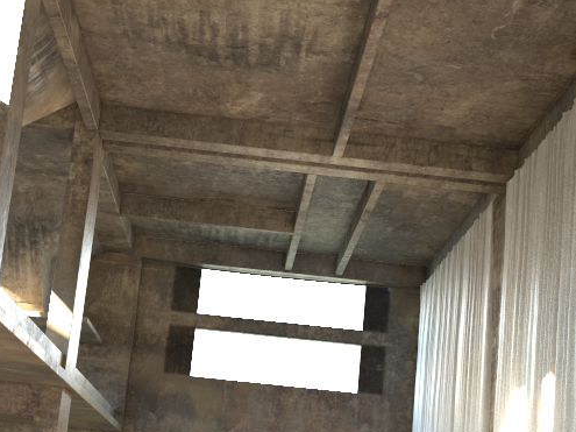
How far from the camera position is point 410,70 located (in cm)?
1745

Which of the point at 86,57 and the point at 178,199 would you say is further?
the point at 178,199

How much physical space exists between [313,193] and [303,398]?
6.91m

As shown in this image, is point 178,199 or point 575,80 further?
point 178,199

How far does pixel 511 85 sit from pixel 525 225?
97.8 inches

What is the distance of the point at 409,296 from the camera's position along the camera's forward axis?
29.1 metres

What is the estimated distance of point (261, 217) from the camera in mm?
25225

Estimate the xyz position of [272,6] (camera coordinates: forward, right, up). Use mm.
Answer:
(15850, -231, 3120)

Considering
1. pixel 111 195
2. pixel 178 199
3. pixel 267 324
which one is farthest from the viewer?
pixel 267 324

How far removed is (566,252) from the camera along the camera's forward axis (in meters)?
15.8

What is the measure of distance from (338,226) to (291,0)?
11.1 meters

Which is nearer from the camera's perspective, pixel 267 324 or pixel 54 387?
pixel 54 387

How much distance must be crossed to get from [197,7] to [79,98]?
3485 mm

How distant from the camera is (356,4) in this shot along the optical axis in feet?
51.1

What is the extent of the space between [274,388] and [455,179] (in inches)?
388

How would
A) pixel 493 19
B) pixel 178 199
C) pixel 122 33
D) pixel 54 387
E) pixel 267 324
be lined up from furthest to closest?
1. pixel 267 324
2. pixel 178 199
3. pixel 54 387
4. pixel 122 33
5. pixel 493 19

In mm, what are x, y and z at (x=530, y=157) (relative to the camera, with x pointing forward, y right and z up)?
(18691, 4354, 1023)

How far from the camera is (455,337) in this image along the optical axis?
22.9m

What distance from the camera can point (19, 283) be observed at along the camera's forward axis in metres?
25.3

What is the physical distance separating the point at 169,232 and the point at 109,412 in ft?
17.0

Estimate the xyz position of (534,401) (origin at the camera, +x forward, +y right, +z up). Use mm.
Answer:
(16261, 3969, -2972)

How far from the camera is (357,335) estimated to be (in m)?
28.6

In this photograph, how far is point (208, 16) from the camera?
16.3 meters
